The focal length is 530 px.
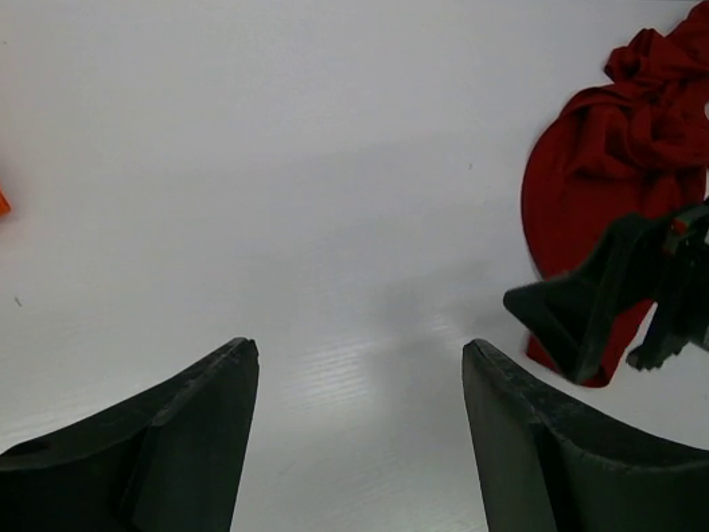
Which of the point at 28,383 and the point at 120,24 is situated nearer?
the point at 28,383

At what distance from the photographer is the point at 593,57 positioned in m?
0.580

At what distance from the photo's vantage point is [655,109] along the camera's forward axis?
53.8 centimetres

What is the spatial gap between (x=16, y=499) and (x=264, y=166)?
1.258ft

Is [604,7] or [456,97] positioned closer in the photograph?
[456,97]

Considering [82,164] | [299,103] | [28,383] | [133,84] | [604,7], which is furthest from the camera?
[604,7]

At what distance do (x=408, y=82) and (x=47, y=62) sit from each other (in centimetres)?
28.9

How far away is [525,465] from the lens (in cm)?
8.6

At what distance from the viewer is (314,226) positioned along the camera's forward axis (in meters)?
0.416

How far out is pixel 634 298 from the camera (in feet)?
0.847

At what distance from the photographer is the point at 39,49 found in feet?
1.321

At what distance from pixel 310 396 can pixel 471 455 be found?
5.19 inches

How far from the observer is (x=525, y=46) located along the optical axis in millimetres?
553

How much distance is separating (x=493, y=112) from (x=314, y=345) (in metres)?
0.291

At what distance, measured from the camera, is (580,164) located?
1.594 ft

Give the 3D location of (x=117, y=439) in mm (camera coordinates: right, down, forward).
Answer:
(-35, 26, 79)

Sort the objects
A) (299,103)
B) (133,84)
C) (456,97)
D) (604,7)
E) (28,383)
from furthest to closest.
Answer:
(604,7) > (456,97) > (299,103) > (133,84) > (28,383)

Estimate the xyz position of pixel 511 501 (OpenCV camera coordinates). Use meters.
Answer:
(0.029, 0.044, 0.094)

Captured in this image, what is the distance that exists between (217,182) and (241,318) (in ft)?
0.351

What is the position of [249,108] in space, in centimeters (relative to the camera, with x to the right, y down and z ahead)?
(-8.4, -12.7, 43.5)

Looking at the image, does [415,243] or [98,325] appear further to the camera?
[415,243]

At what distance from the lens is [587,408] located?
0.089 meters

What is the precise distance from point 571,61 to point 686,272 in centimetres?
39.8
